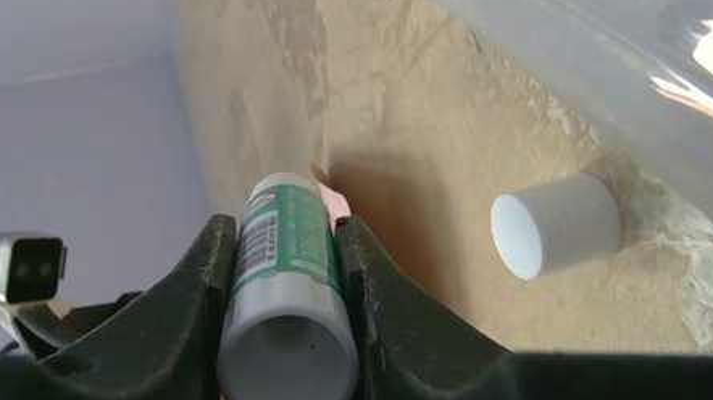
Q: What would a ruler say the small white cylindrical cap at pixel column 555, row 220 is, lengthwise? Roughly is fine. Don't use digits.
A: One inch
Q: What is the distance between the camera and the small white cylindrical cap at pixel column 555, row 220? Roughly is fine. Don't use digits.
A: Six inches
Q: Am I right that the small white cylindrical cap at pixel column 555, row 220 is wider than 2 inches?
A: No
